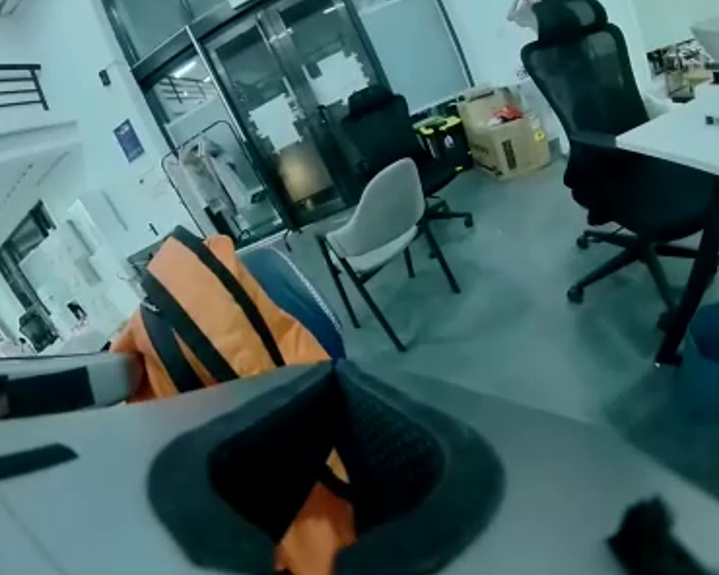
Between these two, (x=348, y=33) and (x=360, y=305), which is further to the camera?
(x=348, y=33)

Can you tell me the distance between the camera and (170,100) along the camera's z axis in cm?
259.9

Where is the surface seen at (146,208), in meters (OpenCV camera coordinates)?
(-2.506, -0.843, 2.959)

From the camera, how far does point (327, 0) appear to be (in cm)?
208.4

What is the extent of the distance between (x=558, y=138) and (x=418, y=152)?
1.442 metres

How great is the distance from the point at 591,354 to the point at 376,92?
1.915 meters

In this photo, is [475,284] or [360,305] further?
[360,305]

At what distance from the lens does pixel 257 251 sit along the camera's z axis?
0.670m

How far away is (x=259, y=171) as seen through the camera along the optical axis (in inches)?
113.05

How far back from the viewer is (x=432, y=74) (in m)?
2.492

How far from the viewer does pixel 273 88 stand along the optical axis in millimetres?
2539

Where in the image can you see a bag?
(206, 307)

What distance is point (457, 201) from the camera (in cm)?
226.7

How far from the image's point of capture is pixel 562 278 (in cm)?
126.5

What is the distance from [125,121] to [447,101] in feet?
11.639

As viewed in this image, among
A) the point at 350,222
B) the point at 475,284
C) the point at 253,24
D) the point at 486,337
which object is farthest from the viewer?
the point at 253,24

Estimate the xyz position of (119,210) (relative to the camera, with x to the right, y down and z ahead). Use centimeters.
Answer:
(-294.7, -83.3, 296.2)

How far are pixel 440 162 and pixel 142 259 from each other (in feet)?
11.355
